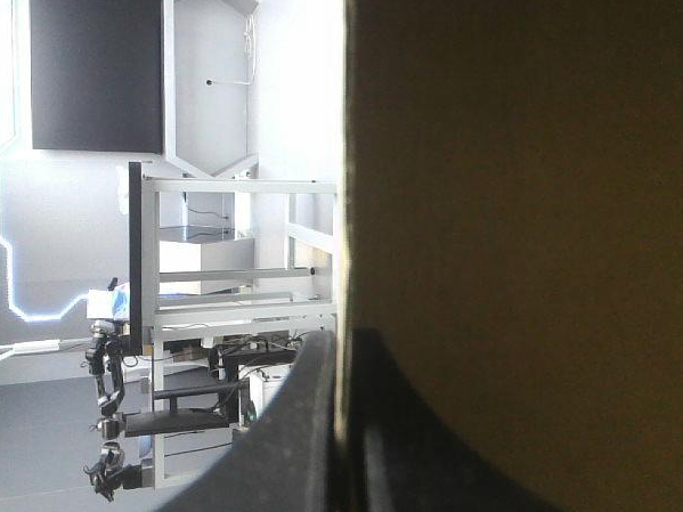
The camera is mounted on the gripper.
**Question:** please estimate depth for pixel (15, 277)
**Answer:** 464.4 cm

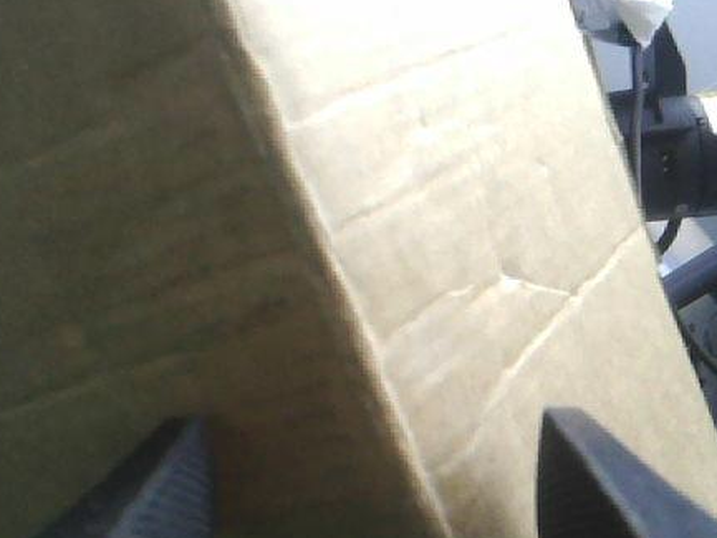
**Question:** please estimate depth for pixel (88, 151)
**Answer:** 10.9 cm

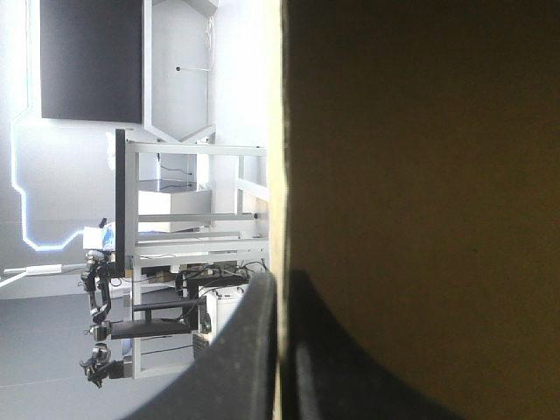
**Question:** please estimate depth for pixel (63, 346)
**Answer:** 406.1 cm

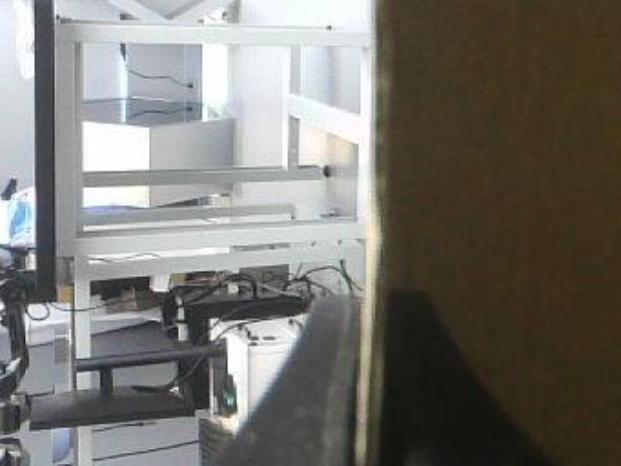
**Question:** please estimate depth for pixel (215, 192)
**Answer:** 356.1 cm

